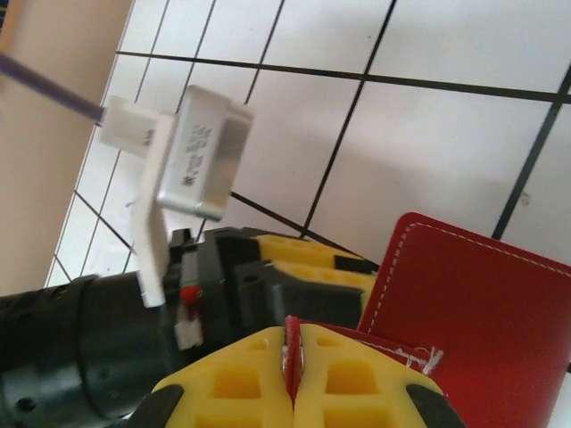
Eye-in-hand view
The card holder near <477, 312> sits 4.3 in from the camera.
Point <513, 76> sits 6.3 in from the camera.
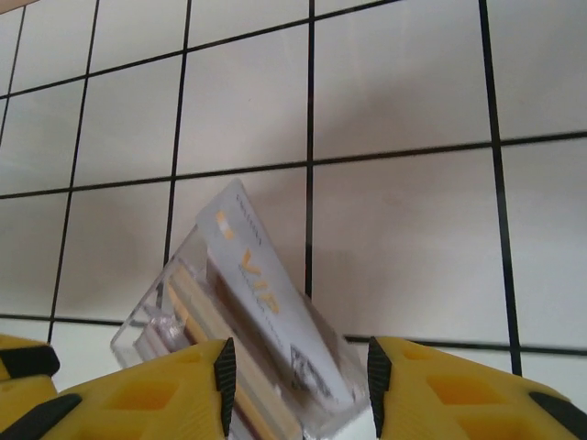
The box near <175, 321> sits 6.4 in from the camera.
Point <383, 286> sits 7.5 in from the camera.
